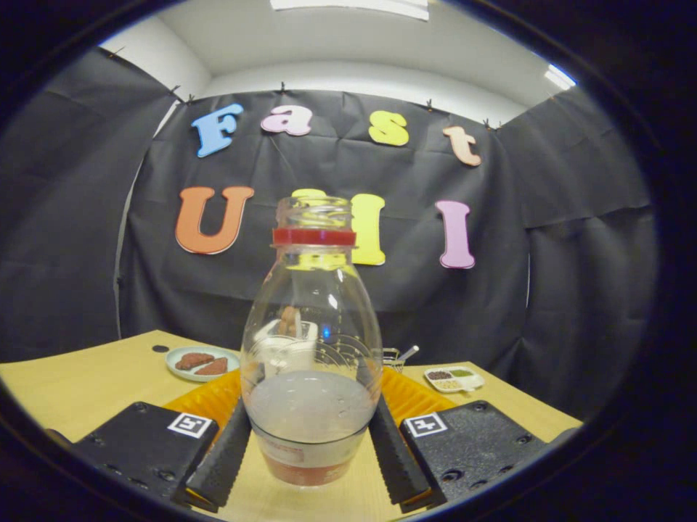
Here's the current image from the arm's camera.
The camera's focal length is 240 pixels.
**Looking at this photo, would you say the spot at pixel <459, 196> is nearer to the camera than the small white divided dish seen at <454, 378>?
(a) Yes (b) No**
(b)

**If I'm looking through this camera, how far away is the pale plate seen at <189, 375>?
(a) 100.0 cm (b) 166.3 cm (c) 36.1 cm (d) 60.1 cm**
(c)

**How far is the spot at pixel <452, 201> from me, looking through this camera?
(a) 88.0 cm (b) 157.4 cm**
(a)

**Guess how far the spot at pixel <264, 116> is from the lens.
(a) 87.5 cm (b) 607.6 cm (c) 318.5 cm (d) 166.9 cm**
(a)

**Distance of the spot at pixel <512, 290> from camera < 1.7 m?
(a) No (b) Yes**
(b)

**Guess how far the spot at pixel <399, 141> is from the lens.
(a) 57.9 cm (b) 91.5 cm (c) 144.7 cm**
(b)

